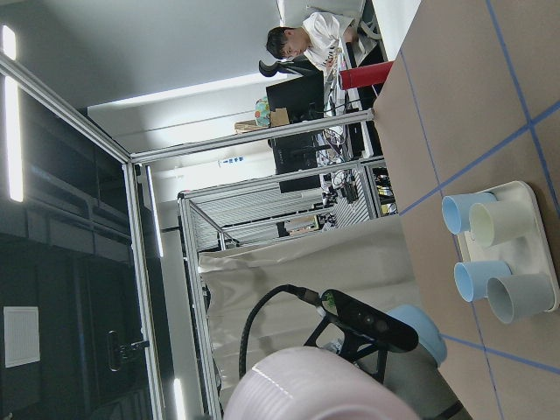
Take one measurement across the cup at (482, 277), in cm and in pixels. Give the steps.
Real size ≈ 6.9 cm
Edge pixels: (481, 260), (484, 296)
Size in pixels = √((484 - 481)² + (296 - 260)²) = 36 px
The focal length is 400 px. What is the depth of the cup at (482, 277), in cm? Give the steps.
Distance from the camera = focal length × real size / size in pixels = 400 × 6.9 / 36 = 76.7 cm
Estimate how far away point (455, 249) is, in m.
1.00
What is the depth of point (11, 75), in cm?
93.3
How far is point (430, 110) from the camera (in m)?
0.99
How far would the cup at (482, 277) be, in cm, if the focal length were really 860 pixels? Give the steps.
Distance from the camera = focal length × real size / size in pixels = 860 × 6.9 / 36 = 164.8 cm
